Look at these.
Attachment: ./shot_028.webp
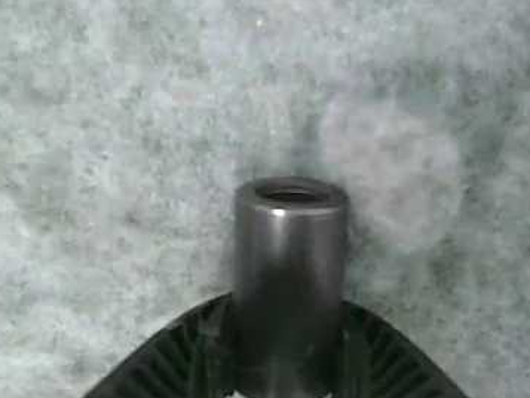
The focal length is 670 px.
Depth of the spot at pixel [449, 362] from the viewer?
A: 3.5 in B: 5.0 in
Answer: B
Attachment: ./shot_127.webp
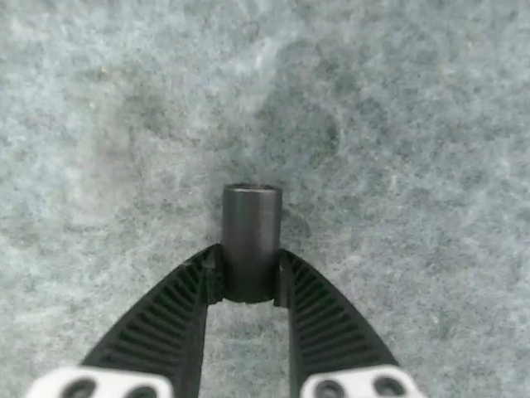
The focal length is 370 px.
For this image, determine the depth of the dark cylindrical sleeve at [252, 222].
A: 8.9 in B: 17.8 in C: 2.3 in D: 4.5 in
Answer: D
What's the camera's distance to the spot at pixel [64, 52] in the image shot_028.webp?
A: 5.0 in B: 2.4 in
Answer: A
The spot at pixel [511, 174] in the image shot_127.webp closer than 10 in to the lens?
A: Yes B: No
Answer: A
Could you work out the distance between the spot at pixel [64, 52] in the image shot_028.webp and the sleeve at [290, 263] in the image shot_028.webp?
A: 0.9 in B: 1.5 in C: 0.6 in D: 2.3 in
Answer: D
